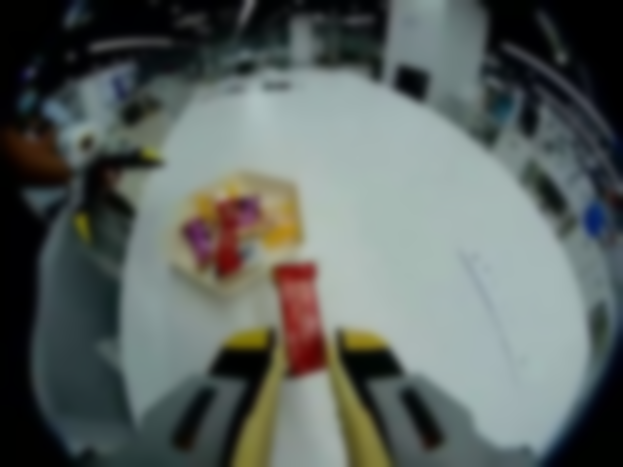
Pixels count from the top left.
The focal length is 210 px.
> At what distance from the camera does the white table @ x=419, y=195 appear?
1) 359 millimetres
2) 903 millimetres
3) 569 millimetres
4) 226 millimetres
1
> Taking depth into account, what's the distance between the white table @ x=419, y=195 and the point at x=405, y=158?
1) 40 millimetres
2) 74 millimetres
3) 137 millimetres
3
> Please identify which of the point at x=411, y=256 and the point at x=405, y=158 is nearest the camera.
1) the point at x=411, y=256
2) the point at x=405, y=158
1
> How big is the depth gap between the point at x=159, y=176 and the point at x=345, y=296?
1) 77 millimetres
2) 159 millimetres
2
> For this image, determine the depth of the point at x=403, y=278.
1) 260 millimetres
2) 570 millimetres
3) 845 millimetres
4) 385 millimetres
1
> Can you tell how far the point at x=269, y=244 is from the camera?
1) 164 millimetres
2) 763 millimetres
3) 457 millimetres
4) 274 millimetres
4
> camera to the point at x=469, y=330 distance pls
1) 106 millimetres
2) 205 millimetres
2
